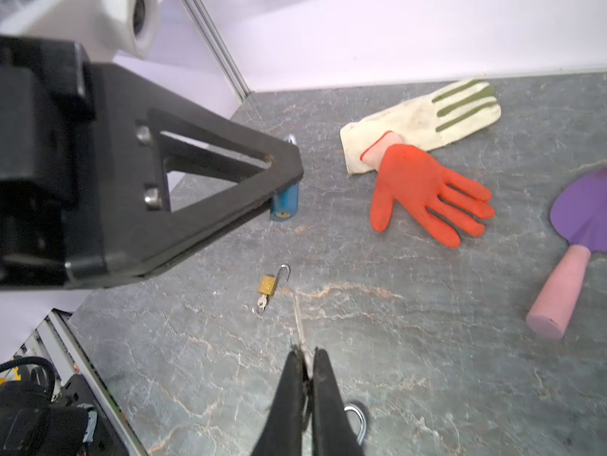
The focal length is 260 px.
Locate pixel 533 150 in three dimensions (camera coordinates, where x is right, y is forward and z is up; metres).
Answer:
(0.313, 0.342, 0.098)

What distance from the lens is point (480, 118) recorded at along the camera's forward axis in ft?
1.241

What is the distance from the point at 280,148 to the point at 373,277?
0.862 feet

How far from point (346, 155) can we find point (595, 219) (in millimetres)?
327

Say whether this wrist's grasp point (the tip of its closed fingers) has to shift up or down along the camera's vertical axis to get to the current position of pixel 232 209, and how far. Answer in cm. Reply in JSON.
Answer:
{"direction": "up", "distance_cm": 5.4}

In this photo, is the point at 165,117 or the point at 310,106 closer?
the point at 165,117

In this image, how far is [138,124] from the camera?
8.8cm

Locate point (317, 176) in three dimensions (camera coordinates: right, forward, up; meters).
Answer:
(0.027, 0.478, 0.092)

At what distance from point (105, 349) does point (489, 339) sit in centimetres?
58.0

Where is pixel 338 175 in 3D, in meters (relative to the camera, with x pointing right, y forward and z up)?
(0.063, 0.457, 0.089)

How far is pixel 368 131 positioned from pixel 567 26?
0.312 meters

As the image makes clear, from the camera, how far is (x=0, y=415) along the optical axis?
28.5 cm

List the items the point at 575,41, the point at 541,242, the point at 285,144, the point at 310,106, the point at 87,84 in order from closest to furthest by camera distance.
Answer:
the point at 87,84 < the point at 285,144 < the point at 541,242 < the point at 575,41 < the point at 310,106

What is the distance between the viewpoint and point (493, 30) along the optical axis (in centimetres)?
41.5

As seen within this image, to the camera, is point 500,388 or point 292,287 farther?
point 292,287

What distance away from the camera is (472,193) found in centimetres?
32.0

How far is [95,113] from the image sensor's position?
0.080 metres

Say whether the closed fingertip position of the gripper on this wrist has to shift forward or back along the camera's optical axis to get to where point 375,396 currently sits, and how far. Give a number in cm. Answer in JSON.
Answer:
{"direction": "forward", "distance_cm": 17.8}

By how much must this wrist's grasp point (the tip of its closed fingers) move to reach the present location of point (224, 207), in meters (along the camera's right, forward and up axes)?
(-0.030, 0.003, 0.055)

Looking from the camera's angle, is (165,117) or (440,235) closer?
(165,117)

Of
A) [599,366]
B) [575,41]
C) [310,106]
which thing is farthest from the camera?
[310,106]

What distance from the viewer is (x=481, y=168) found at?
1.174 feet

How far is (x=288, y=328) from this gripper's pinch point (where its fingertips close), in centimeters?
26.4

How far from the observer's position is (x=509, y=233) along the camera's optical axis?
30.2cm

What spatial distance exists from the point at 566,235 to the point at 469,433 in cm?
21.8

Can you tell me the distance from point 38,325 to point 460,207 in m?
0.854

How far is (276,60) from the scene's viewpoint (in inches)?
26.50
